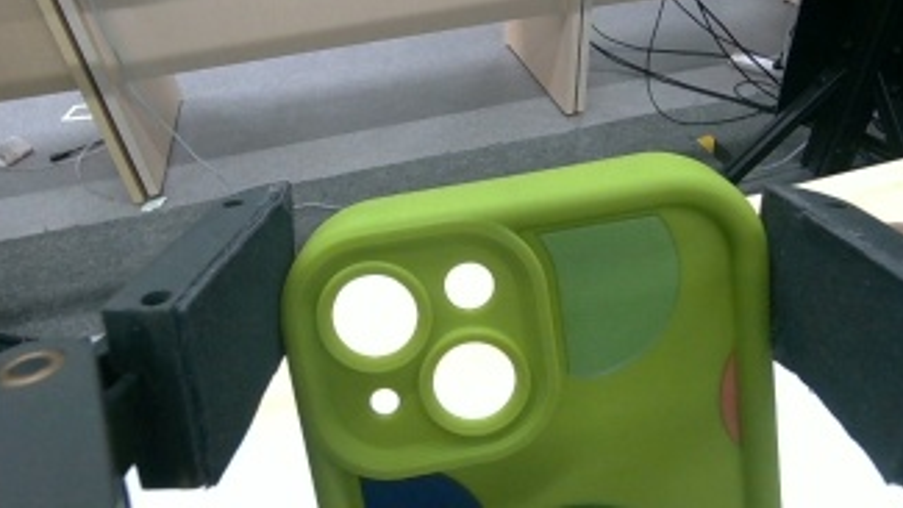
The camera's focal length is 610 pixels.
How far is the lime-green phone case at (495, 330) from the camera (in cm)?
9.2
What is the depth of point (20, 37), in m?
1.230
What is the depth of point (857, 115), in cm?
133.7
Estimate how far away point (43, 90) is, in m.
1.305
